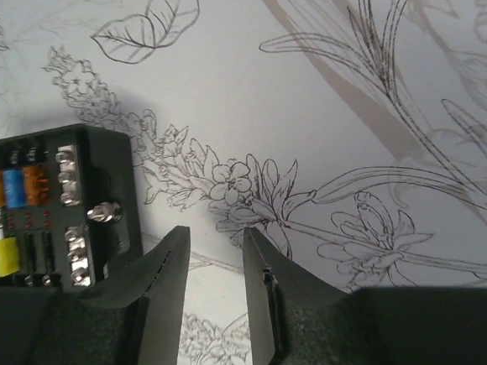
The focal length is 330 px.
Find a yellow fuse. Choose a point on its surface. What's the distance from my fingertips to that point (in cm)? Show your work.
Where the fingertips would meet: pixel (208, 234), depth ≈ 14.9 cm
Yellow fuse: pixel (6, 249), depth ≈ 17.1 cm
Ahead = object depth − fingertip depth = 17.1 − 14.9 = 2.2 cm
Right of the fingertips ≈ -10.7 cm
Down from the fingertips ≈ 1.1 cm
Total distance = √(ahead² + right² + down²) = √(2.2² + (-10.7)² + 1.1²) = 11.0 cm
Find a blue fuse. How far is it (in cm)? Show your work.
Pixel: (13, 176)
Edges: (12, 170), (16, 207)
Apparent size = √((16 − 12)² + (207 − 170)²) = 37 px
True size ≈ 1.9 cm
Distance = focal length × true size / apparent size = 330 × 1.9 / 37 = 16.9 cm
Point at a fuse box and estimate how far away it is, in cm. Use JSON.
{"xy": [60, 184], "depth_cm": 16.5}
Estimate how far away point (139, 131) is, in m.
0.178
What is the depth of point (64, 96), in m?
0.192
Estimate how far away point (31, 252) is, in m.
0.173
